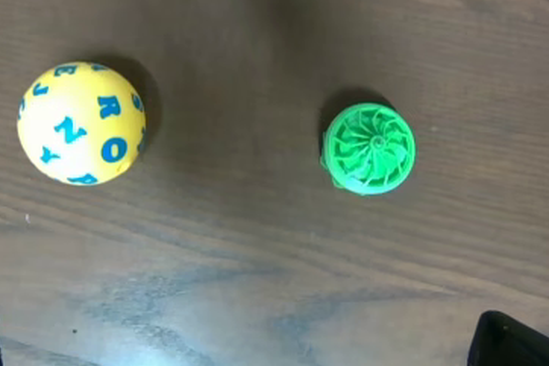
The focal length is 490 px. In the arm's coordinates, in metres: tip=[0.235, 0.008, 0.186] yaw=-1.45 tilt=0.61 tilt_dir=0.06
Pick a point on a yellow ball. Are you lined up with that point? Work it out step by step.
Yellow ball: pixel (81, 108)
Going straight down, the gripper lands at: (210, 272)
Error right in the image ≈ -0.065 m
Error up in the image ≈ 0.080 m
Image right, in the arm's axes = (cos(yaw), sin(yaw)) = (cos(-1.45), sin(-1.45)) = (0.121, -0.993)
Image up, in the arm's axes = (-sin(yaw), cos(yaw)) = (0.993, 0.121)
Move = error right × image right + error up × image up = -0.065 × (0.121, -0.993) + 0.080 × (0.993, 0.121) = (0.072, 0.074) m
New position = tip + move = (0.235, 0.008) + (0.072, 0.074) = (0.307, 0.082) m
Distance to move = √(0.072² + 0.074²) = 0.103 m
Lined up (within 0.02 m)? 0.103 ≥ 0.02, so no
